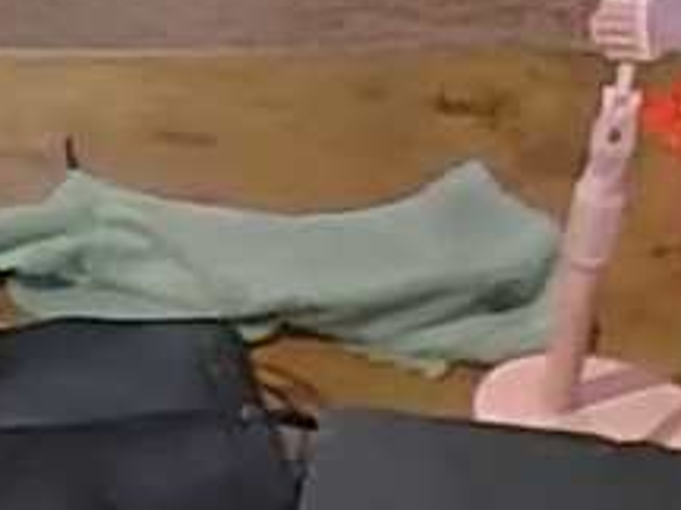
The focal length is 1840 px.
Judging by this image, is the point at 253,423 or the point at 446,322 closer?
the point at 253,423

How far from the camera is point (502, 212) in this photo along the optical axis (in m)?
1.036

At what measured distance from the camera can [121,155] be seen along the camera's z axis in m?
1.127

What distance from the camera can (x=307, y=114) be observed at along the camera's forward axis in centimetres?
116.1

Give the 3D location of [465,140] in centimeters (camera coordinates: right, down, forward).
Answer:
(7.8, -7.2, 115.1)

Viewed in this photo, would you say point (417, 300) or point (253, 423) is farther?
point (417, 300)

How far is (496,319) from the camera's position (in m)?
0.961

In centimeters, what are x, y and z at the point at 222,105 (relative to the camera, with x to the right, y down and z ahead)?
(-7.4, -9.3, 115.2)

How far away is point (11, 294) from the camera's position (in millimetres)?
975

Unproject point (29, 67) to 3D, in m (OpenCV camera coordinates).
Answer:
(-0.198, -0.119, 1.178)

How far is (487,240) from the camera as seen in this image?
101.0 cm

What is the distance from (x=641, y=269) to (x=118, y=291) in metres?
0.298

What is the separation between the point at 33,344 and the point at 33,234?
122 mm

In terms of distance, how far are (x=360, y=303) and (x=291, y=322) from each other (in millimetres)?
37

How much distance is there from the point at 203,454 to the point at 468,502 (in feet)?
0.999

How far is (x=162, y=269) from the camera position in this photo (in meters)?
0.971

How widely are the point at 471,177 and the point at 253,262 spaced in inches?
6.05

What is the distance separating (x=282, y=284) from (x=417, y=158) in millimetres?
214

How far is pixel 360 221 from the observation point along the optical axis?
1016 mm

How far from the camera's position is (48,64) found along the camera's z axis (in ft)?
3.868
